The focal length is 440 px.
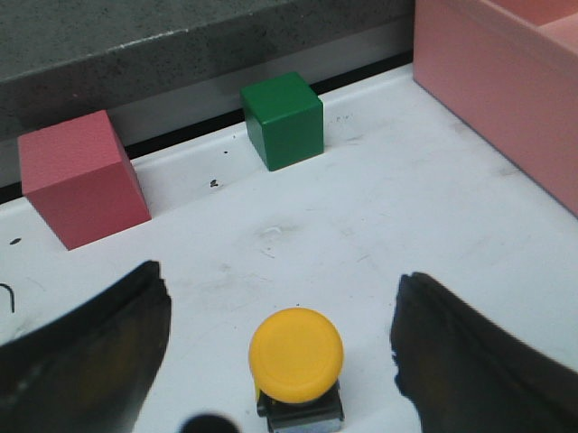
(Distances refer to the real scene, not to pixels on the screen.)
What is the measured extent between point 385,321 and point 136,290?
198 millimetres

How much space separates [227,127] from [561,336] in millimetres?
289

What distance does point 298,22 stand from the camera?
34.7cm

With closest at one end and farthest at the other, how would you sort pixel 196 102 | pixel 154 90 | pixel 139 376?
pixel 139 376, pixel 154 90, pixel 196 102

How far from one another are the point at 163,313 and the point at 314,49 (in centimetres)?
31.3

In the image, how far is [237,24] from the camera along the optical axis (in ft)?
1.076

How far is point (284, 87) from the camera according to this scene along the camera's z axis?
33.8cm

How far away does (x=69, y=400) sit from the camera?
70 mm

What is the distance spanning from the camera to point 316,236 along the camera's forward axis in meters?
0.305

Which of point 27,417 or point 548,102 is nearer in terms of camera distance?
point 27,417

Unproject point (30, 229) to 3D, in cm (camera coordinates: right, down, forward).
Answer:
(-19.0, 2.4, 32.6)

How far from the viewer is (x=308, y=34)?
1.180 feet

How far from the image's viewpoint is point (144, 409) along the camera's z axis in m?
0.238

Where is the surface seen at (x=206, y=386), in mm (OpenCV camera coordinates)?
(-46, 104, 244)

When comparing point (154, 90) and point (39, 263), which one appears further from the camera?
point (154, 90)

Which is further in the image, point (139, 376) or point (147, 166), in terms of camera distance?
point (147, 166)

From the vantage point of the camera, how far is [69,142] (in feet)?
0.964

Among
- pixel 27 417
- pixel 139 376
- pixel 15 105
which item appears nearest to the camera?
pixel 27 417

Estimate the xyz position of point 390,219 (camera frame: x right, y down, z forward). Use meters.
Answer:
(0.071, 0.016, 0.310)

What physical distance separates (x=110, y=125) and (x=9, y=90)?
0.216 feet

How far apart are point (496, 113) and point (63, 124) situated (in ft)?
1.007

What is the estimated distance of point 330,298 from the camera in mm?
273

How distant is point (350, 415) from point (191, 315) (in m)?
0.109
